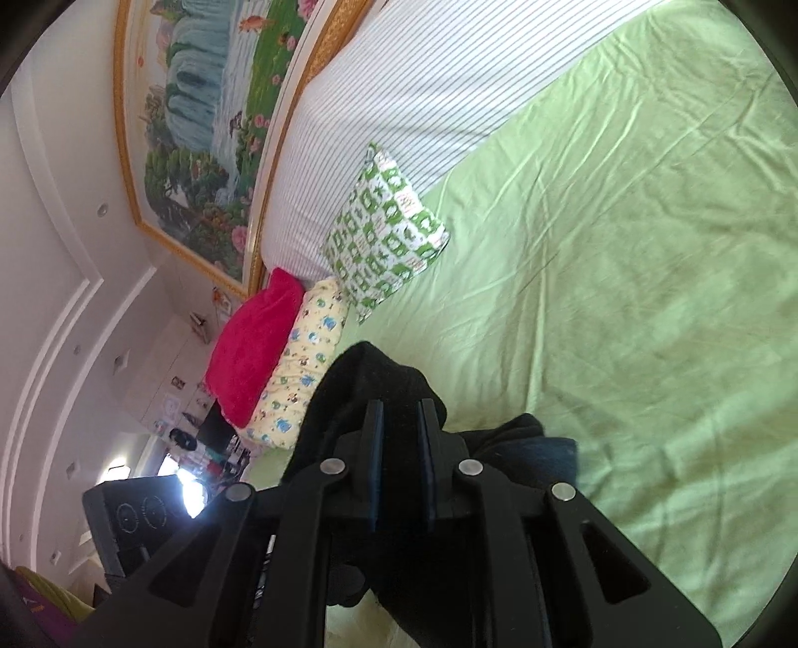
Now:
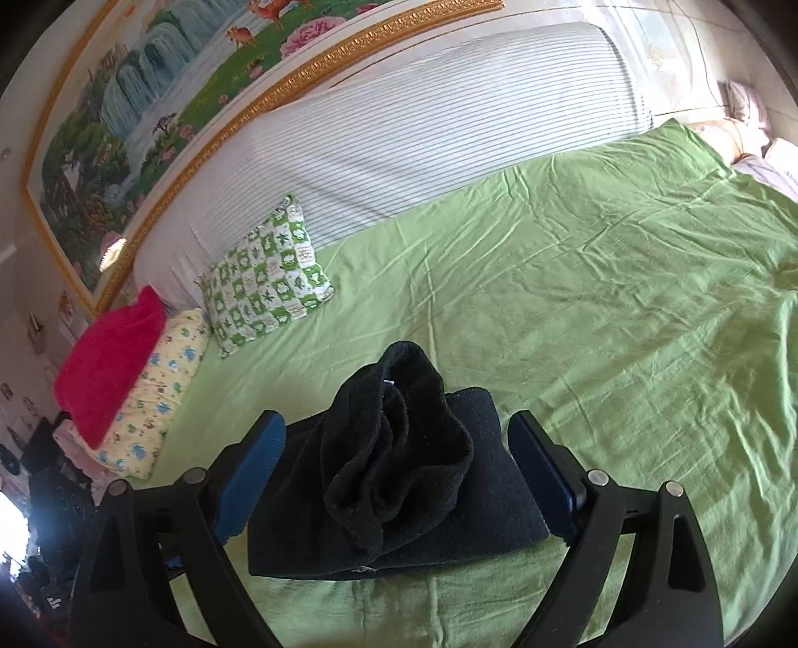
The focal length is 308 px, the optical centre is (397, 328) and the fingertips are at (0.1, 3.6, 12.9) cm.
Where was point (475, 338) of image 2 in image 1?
[593, 301]
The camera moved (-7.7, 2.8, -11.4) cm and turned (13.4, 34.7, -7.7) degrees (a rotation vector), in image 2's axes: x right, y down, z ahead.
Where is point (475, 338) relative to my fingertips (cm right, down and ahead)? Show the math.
Match in image 1: (593, 301)
Lens distortion: too large to triangulate
Depth by eye ≈ 32.5 cm
Right of the camera ≈ 8.4 cm
Down from the camera ≈ 1.0 cm
Offset = (right, down, depth) - fingertips = (8.4, 1.0, 32.5) - (0.1, 3.6, 12.9) = (8.3, -2.6, 19.6) cm
Is that point where the fingertips would close? no
